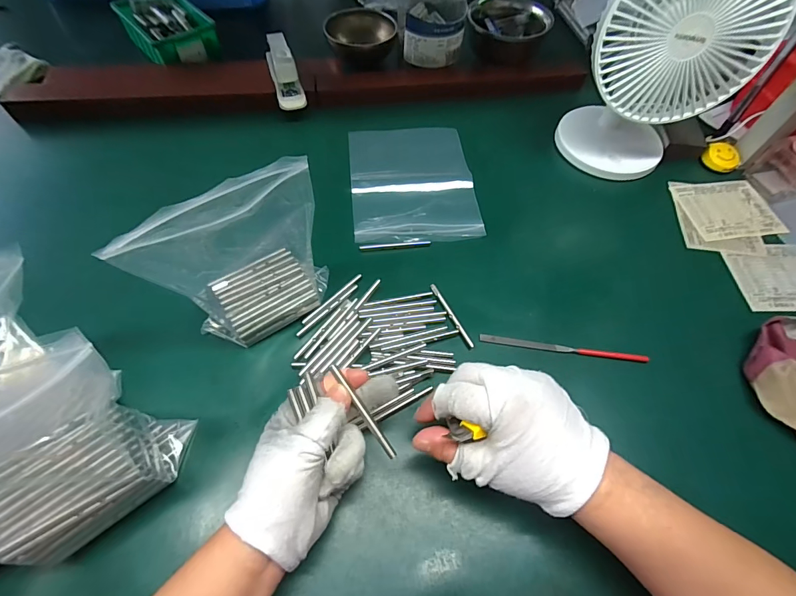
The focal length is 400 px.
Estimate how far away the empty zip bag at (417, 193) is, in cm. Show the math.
Edge pixels: (351, 186), (474, 186)
Actual size ≈ 15.2 cm
Apparent size = 474 - 351 = 123 px
Depth = focal length × actual size / apparent size = 400 × 15.2 / 123 = 49.4 cm
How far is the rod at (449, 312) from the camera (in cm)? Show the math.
Edge pixels: (431, 284), (472, 348)
Actual size ≈ 7.6 cm
Apparent size = √((472 - 431)² + (348 - 284)²) = 76 px
Depth = focal length × actual size / apparent size = 400 × 7.6 / 76 = 40.0 cm
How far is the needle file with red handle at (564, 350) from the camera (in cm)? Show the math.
Edge pixels: (478, 337), (649, 361)
Actual size ≈ 16.6 cm
Apparent size = √((649 - 478)² + (361 - 337)²) = 173 px
Depth = focal length × actual size / apparent size = 400 × 16.6 / 173 = 38.4 cm
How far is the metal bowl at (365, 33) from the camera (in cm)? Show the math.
Edge pixels: (323, 32), (397, 32)
Actual size ≈ 11.5 cm
Apparent size = 397 - 323 = 74 px
Depth = focal length × actual size / apparent size = 400 × 11.5 / 74 = 62.2 cm
